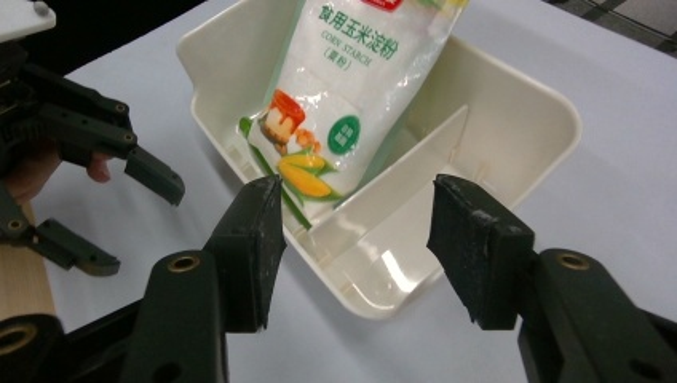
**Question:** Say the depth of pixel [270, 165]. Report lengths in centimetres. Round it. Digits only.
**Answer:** 25

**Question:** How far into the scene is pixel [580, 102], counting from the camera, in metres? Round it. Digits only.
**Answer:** 0.27

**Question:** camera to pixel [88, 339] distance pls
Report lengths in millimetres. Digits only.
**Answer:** 61

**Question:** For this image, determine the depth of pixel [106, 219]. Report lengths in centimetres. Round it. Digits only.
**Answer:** 30

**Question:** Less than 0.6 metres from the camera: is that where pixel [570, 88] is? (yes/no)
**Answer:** yes

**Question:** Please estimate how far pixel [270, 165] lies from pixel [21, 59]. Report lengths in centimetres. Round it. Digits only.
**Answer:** 15

